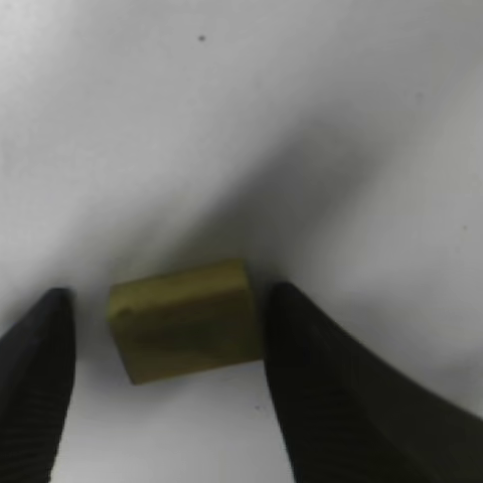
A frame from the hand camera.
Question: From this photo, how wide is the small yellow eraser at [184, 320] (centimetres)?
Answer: 3.2 centimetres

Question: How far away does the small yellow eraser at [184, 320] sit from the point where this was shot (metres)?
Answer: 0.107 metres

